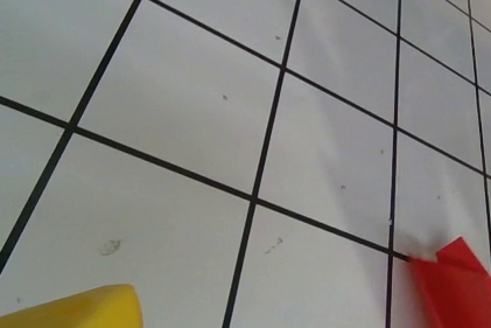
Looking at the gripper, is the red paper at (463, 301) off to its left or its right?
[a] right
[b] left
a

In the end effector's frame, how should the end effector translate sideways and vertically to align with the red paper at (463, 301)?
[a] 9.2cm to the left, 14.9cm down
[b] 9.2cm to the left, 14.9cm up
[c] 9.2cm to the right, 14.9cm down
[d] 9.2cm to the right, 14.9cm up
c

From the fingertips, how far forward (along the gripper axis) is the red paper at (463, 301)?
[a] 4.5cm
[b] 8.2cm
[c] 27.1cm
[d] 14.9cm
d

